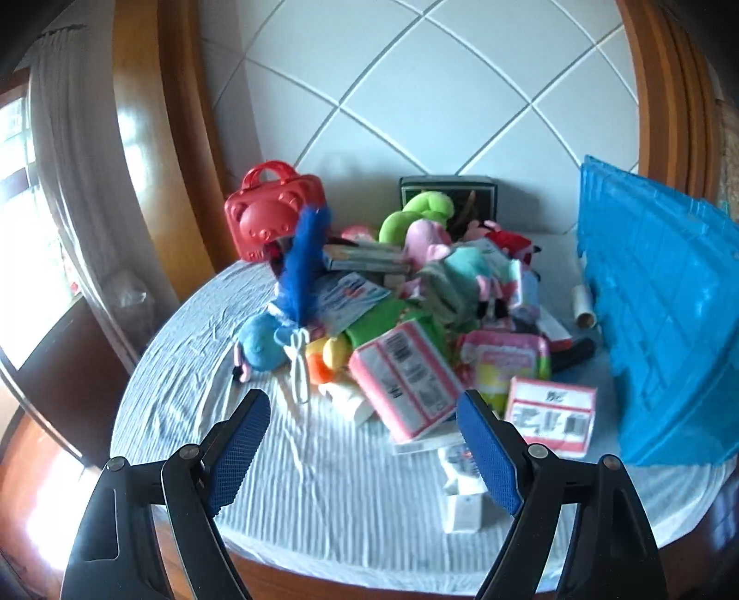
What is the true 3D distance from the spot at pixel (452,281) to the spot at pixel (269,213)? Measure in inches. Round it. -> about 21 in
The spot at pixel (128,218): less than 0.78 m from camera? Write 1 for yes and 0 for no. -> 0
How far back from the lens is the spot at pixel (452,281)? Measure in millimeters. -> about 397 mm
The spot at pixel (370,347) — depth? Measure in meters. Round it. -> about 0.31 m
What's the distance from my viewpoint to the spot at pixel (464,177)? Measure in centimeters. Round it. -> about 74 cm
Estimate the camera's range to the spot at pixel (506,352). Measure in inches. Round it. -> about 13 in
